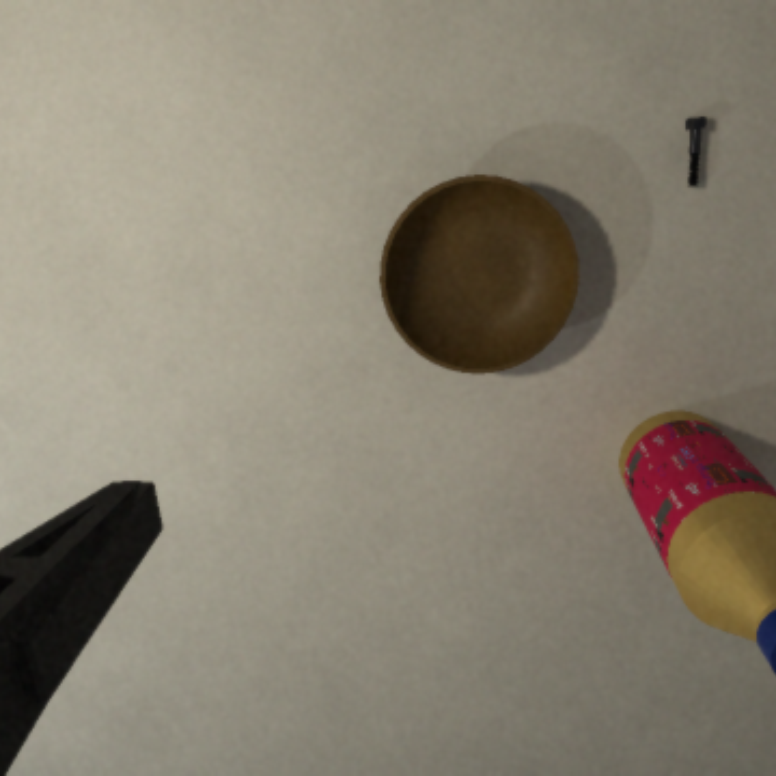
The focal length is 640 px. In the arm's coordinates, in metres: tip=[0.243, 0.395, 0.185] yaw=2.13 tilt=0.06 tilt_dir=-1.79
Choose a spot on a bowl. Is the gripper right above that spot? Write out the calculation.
Bowl: pixel (479, 274)
Going straight down, the gripper lands at: (468, 252)
Gap right in the image ~ 0.006 m
Gap up in the image ~ -0.012 m
Image right, in the arm's axes = (cos(yaw), sin(yaw)) = (cos(2.13), sin(2.13)) = (-0.531, 0.848)
Image up, in the arm's axes = (-sin(yaw), cos(yaw)) = (-0.848, -0.531)
Move = gap right * image right + gap up * image up = 0.006 * (-0.531, 0.848) + (-0.012) * (-0.848, -0.531) = (0.007, 0.011) m
Target = tip + move = (0.243, 0.395) + (0.007, 0.011) = (0.250, 0.406) m
Distance to move = sqrt(0.007**2 + 0.011**2) = 0.013 m
Lined up (within 0.02 m)? 0.013 < 0.02, so yes
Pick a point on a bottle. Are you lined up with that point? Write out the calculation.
Bottle: pixel (733, 544)
Going straight down, the gripper lands at: (468, 252)
Gap right in the image ~ 0.117 m
Gap up in the image ~ -0.110 m
Image right, in the arm's axes = (cos(yaw), sin(yaw)) = (cos(2.13), sin(2.13)) = (-0.531, 0.848)
Image up, in the arm's axes = (-sin(yaw), cos(yaw)) = (-0.848, -0.531)
Move = gap right * image right + gap up * image up = 0.117 * (-0.531, 0.848) + (-0.110) * (-0.848, -0.531) = (0.031, 0.158) m
Target = tip + move = (0.243, 0.395) + (0.031, 0.158) = (0.274, 0.553) m
Distance to move = sqrt(0.031**2 + 0.158**2) = 0.161 m
Lined up (within 0.02 m)? 0.161 >= 0.02, so no
